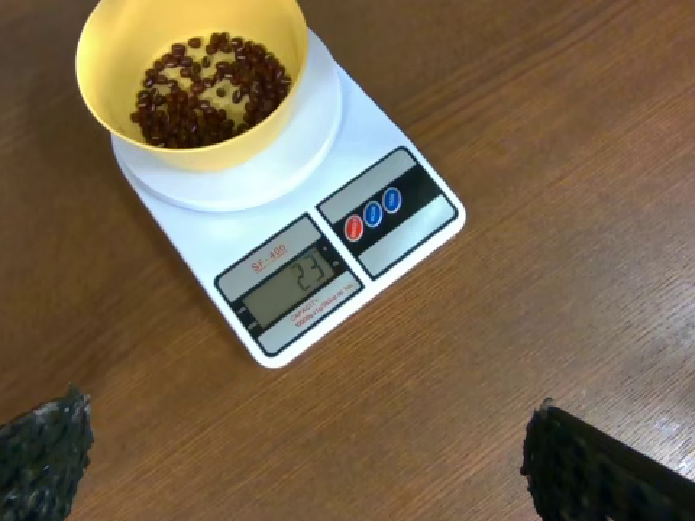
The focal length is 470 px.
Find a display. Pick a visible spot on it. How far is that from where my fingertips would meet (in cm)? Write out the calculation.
Where the fingertips would meet: at (310, 428), depth ≈ 9.5 cm
Display: at (306, 274), depth ≈ 27.1 cm
Forward = object depth - fingertip depth = 27.1 - 9.5 = 17.6 cm
Right of the fingertips ≈ -0.4 cm
Down from the fingertips ≈ -2.7 cm
Straight-line distance = √(forward² + right² + down²) = √(17.6² + (-0.4)² + (-2.7)²) = 17.8 cm
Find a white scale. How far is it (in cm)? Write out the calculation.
Position in the image: (300, 229)
Opposite edges: (185, 262), (383, 113)
Size in the image = √((383 - 185)² + (262 - 113)²) = 248 px
Real size ≈ 15.2 cm
Distance = focal length · real size / size in the image = 470 · 15.2 / 248 = 28.8 cm
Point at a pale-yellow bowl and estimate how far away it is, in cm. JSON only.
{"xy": [132, 29], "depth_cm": 26.5}
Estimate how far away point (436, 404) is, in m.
0.267
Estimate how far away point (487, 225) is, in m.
0.296
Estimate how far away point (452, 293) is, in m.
0.285
